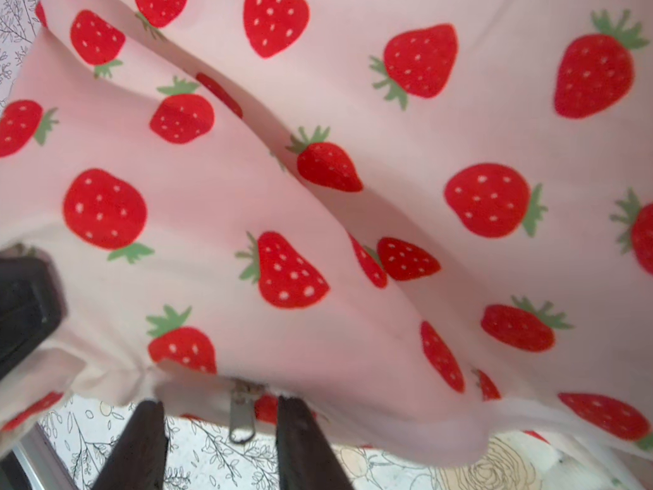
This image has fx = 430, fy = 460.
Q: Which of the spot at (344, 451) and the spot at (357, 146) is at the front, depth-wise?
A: The spot at (357, 146)
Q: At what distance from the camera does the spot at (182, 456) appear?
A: 24.2 cm
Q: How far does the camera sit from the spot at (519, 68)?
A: 11.2 cm
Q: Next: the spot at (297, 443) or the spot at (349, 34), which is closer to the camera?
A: The spot at (297, 443)
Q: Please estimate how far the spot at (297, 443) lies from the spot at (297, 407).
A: 0.9 cm
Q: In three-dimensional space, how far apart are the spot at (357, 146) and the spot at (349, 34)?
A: 2.7 cm
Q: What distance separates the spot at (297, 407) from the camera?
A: 9.4 cm
